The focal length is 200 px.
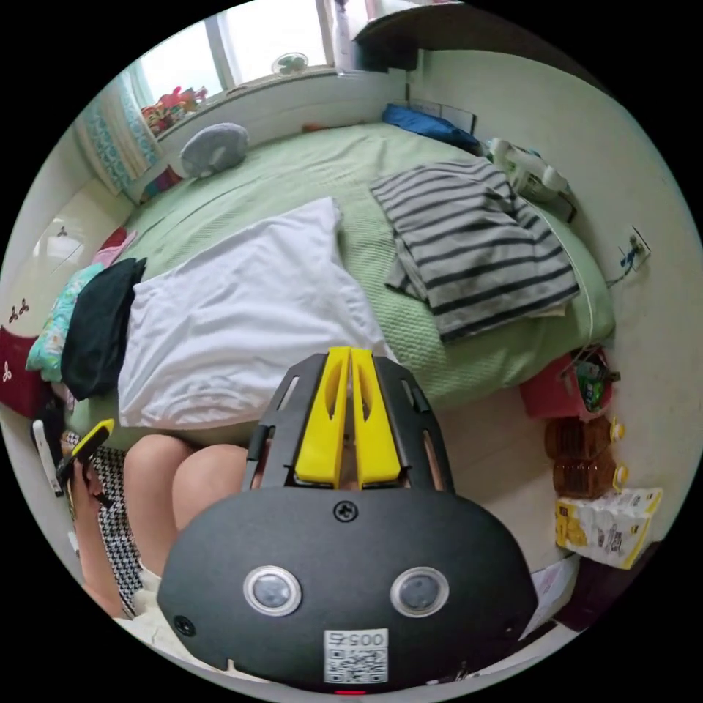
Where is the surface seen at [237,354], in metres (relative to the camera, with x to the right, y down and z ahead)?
(-0.164, 0.001, 0.260)

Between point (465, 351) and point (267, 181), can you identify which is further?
point (267, 181)

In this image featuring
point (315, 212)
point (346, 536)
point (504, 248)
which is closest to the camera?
point (346, 536)

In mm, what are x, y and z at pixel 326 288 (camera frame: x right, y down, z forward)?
(-36, -83, 250)

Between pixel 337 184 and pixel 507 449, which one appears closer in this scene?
pixel 337 184

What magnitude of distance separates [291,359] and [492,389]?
0.999 feet

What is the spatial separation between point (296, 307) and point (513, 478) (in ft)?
3.01

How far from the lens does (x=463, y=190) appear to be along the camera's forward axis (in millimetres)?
257

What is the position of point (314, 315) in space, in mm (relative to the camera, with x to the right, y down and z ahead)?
(-53, -51, 265)

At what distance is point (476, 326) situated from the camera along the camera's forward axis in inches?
9.48

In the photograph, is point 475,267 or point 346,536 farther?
point 475,267

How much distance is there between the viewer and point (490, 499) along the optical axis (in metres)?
0.54

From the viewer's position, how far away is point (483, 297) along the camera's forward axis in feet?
0.77

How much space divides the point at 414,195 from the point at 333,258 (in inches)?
7.79

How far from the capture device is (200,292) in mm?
320

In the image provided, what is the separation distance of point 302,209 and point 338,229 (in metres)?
0.11

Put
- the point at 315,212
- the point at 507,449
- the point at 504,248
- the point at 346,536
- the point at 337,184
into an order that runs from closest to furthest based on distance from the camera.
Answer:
the point at 346,536, the point at 504,248, the point at 315,212, the point at 337,184, the point at 507,449

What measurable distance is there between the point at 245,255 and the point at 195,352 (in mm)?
198

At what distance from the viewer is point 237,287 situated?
0.994 feet

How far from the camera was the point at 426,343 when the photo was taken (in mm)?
258

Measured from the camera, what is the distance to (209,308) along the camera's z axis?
0.29m

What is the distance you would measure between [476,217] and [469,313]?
155mm

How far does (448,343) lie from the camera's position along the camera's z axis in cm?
25.5
